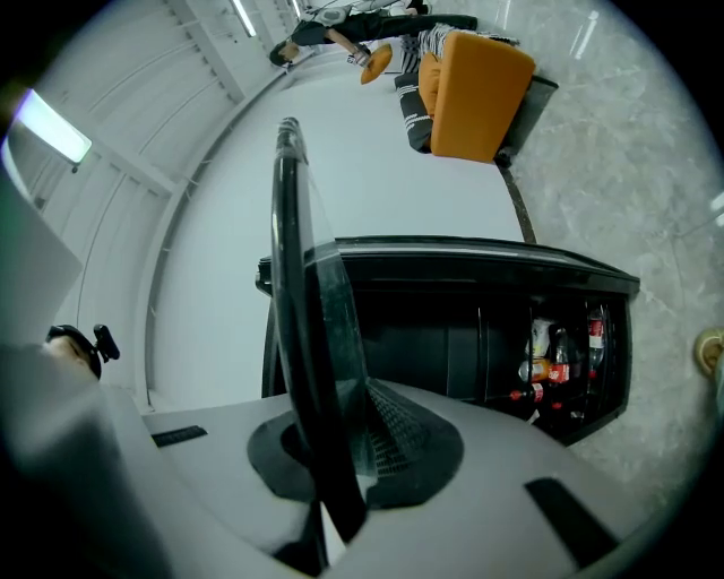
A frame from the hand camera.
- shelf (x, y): (x=424, y=351)
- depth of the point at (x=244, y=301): 76.3 cm
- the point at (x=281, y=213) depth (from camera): 6.3 cm
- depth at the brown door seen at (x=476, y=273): Brown door not found
